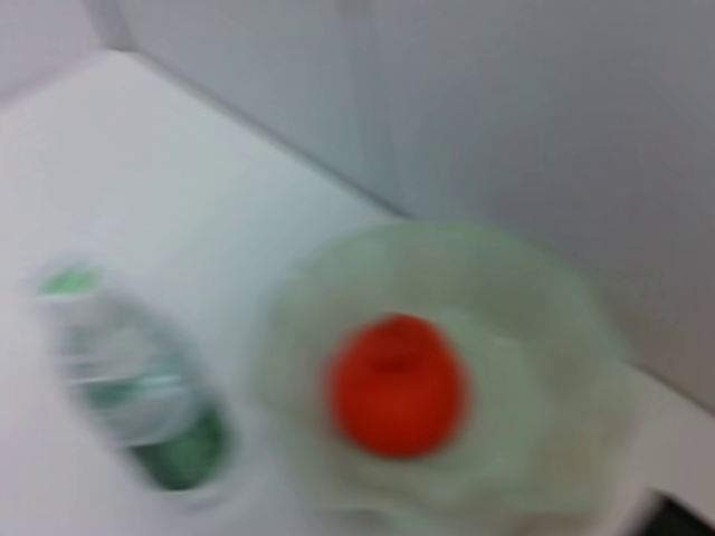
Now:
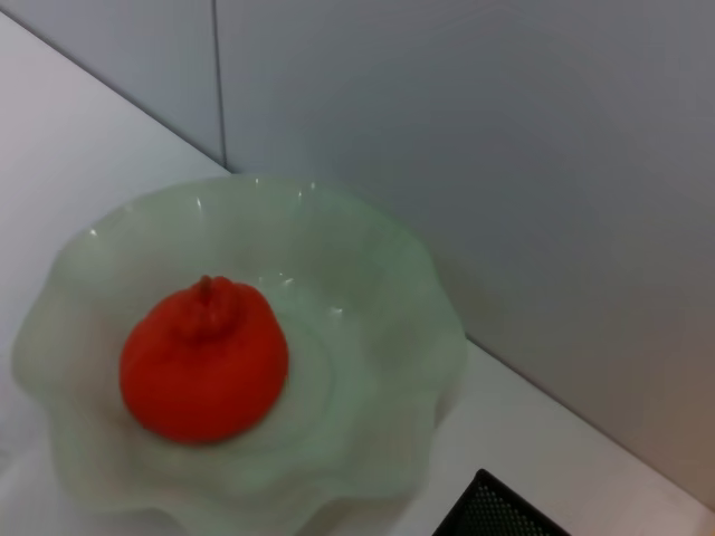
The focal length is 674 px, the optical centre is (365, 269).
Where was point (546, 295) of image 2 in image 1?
out of view
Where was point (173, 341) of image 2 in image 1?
[376, 370]
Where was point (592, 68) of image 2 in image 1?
out of view
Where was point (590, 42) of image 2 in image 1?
out of view
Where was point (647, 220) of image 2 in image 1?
out of view
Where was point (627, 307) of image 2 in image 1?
out of view
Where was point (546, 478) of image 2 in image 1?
out of view
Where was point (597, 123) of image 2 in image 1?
out of view
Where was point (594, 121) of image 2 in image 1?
out of view
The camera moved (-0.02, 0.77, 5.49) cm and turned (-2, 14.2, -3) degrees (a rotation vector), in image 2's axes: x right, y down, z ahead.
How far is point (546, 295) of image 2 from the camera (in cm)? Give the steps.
In image 1: out of view, so can't triangulate
Depth by eye ~ 35.2 cm
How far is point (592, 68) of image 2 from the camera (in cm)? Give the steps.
In image 1: out of view, so can't triangulate
Depth by eye ~ 26.9 cm
